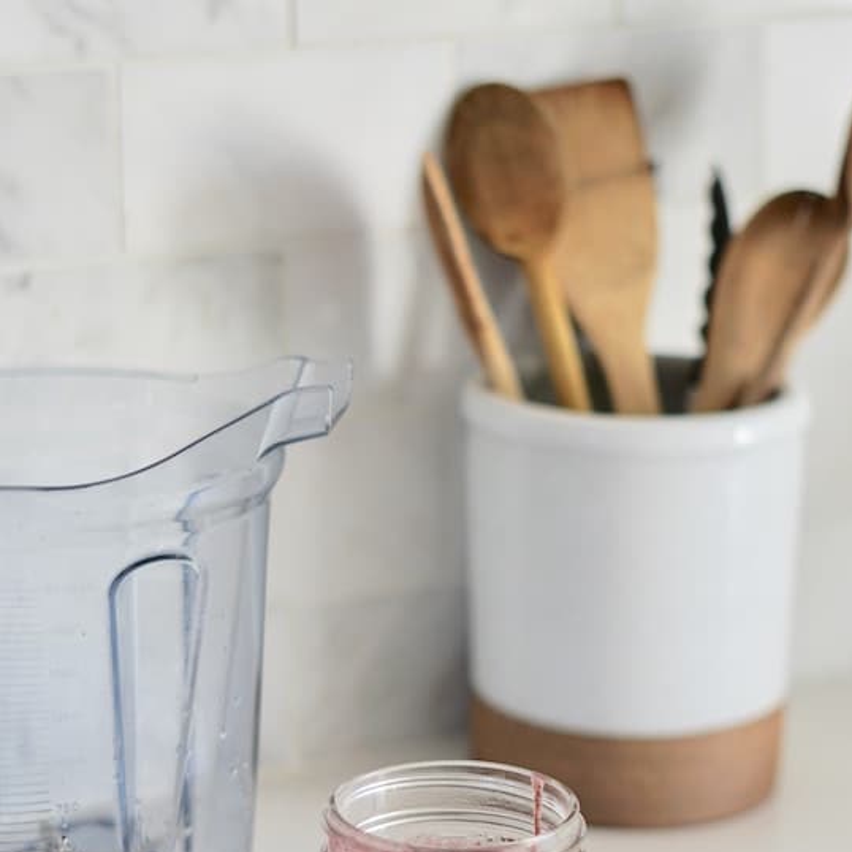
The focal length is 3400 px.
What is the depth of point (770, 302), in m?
1.45
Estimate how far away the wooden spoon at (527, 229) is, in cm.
144.5
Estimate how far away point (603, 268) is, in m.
1.48
